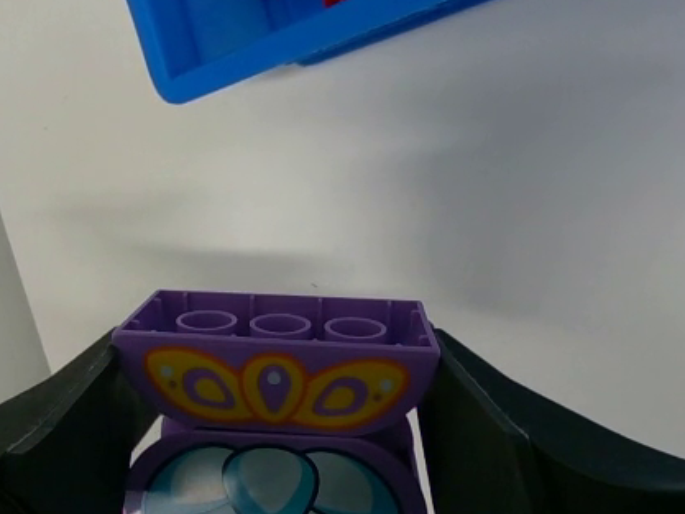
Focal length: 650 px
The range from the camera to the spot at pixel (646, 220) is 23.9 centimetres.
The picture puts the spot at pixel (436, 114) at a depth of 27.4 centimetres.
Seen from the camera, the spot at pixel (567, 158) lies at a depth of 24.9 centimetres.
